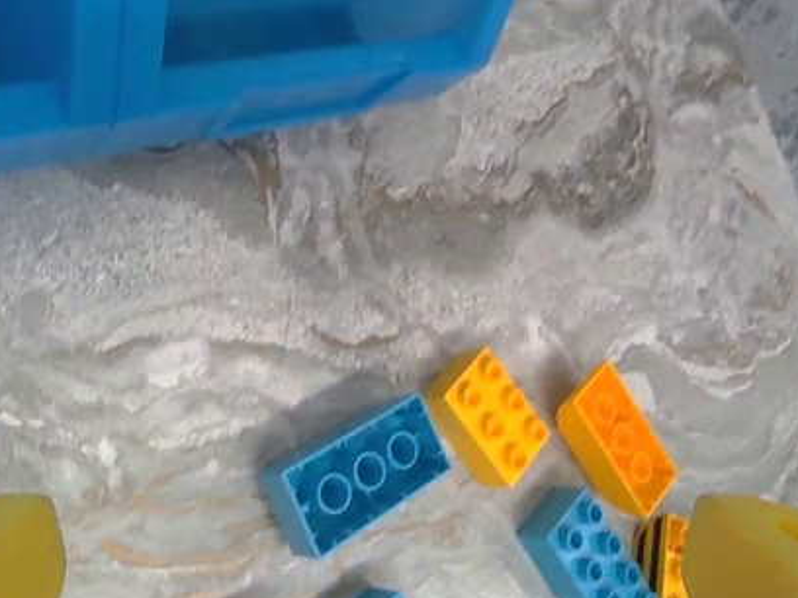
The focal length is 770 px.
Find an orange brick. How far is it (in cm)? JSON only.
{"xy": [617, 438], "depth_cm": 33.7}
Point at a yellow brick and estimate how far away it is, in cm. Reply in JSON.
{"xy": [493, 415], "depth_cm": 30.3}
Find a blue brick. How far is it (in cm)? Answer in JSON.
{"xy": [356, 473], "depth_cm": 26.5}
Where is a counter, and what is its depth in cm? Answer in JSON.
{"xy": [20, 366], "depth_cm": 23.8}
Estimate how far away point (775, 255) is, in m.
0.484
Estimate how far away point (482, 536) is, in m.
0.313
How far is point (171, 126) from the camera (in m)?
0.237
